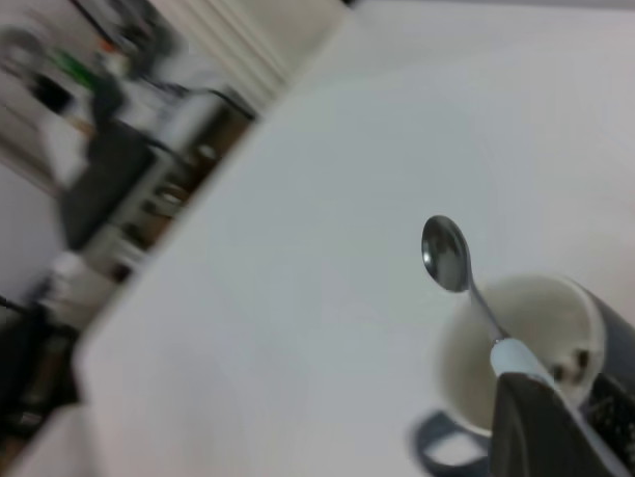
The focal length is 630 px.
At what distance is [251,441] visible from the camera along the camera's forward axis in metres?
0.50

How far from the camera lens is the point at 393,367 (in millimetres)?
435

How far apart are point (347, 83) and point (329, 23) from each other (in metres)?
0.15

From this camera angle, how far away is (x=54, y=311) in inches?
95.74

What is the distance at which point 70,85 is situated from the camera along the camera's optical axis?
2273 millimetres

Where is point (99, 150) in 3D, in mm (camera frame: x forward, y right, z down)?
(1460, -501, -203)

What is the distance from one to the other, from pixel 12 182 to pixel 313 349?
245.3 centimetres

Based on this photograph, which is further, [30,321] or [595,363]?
[30,321]

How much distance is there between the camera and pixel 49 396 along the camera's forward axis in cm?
224.5

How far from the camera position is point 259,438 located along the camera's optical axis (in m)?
0.49

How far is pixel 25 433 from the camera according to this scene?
7.204 feet

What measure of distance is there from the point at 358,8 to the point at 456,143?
359 millimetres

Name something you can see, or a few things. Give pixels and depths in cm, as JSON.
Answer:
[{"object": "blue spoon", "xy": [447, 254], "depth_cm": 21.1}, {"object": "cup", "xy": [633, 349], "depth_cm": 26.2}]

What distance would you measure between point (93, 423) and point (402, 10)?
0.57 meters

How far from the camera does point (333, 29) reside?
82.0 cm

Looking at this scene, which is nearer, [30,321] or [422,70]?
[422,70]

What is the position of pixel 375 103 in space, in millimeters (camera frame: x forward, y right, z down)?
(644, 58, -137)

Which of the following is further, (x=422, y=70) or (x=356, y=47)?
(x=356, y=47)
